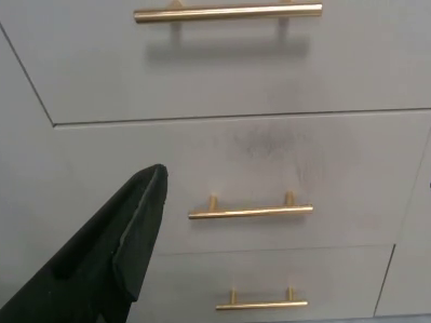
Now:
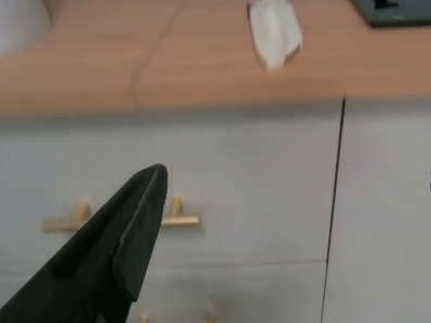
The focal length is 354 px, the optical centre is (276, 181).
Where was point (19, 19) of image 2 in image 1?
out of view
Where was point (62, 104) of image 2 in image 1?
out of view
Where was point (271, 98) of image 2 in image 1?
out of view
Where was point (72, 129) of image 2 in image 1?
out of view
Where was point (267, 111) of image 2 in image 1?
out of view
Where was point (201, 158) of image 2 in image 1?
out of view
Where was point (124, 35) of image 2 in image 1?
out of view
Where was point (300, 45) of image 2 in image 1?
out of view
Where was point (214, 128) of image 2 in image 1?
out of view
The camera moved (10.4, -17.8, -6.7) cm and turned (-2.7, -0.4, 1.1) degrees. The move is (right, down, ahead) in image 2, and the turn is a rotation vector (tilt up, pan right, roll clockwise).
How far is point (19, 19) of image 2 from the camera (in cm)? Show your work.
Same point in image 1: out of view, so can't triangulate
Estimated depth ≈ 31.3 cm
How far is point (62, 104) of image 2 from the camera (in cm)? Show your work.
Same point in image 1: out of view, so can't triangulate
Estimated depth ≈ 27.2 cm
